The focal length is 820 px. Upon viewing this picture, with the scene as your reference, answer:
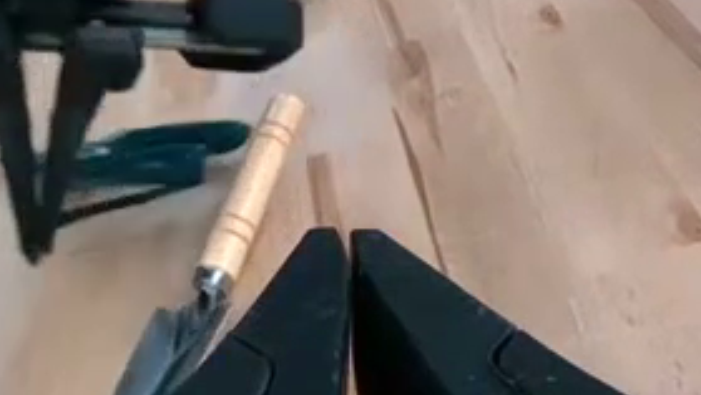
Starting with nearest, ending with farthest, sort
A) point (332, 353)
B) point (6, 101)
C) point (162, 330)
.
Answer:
point (332, 353), point (6, 101), point (162, 330)

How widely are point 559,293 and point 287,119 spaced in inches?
6.25

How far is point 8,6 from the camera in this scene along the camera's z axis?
26.4cm

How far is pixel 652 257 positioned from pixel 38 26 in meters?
0.220

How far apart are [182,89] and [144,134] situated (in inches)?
2.22

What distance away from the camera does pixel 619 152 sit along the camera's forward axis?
1.028 ft

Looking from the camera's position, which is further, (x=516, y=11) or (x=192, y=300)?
(x=516, y=11)

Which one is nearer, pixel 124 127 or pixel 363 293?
pixel 363 293

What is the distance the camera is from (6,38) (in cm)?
26.3

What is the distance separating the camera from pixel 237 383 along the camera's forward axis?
66 mm

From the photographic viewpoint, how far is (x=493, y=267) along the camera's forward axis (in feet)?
0.962

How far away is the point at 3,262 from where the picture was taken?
1.276 feet

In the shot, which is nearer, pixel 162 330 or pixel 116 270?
pixel 162 330

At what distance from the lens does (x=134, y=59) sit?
0.279 metres

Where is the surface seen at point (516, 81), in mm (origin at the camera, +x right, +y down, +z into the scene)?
(72, -51, 363)

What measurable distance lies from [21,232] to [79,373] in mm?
68

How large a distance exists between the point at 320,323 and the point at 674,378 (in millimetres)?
195

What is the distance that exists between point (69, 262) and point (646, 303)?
0.810 ft

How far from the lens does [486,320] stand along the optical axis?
0.265 feet

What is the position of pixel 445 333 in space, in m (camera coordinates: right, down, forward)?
(0.009, 0.012, 0.078)

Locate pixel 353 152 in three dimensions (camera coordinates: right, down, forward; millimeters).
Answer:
(0, -21, 365)

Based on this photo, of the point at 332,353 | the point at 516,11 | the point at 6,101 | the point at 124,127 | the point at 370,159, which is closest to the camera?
the point at 332,353

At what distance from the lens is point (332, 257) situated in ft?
0.316
